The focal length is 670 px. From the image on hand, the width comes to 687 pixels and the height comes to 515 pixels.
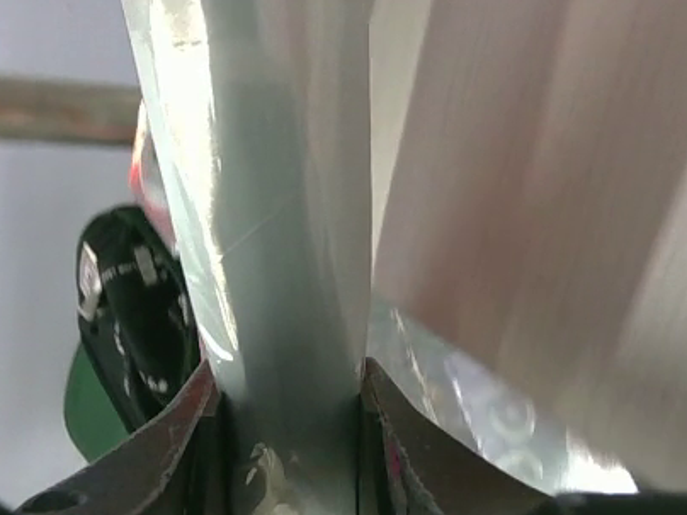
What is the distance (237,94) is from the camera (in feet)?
0.291

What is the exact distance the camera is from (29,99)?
0.244 metres

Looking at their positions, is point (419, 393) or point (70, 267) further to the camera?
point (70, 267)

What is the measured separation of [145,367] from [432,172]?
1.085 ft

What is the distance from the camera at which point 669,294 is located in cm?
12.0

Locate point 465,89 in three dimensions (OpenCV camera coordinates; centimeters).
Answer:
(2.8, -3.9, 15.9)

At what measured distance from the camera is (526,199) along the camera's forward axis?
14.6 centimetres

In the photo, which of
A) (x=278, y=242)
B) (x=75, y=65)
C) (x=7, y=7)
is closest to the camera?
(x=278, y=242)

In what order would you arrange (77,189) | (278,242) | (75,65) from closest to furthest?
(278,242), (75,65), (77,189)

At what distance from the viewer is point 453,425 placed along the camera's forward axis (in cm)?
25.5

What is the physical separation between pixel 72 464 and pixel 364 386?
0.721 meters

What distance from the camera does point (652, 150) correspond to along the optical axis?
122 mm

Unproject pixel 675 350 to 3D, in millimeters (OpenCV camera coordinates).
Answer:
(58, 16, 118)

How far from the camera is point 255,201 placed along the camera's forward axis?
3.75 inches

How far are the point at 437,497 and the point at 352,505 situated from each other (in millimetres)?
60

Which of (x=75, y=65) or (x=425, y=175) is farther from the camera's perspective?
(x=75, y=65)

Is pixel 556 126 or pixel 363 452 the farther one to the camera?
pixel 556 126

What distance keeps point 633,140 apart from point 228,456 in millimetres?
91

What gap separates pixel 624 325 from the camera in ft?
0.419

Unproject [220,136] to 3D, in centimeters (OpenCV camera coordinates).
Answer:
(-1.7, -1.7, 9.1)

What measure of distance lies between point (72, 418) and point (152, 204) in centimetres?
41.2

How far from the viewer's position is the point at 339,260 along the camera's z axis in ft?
0.347
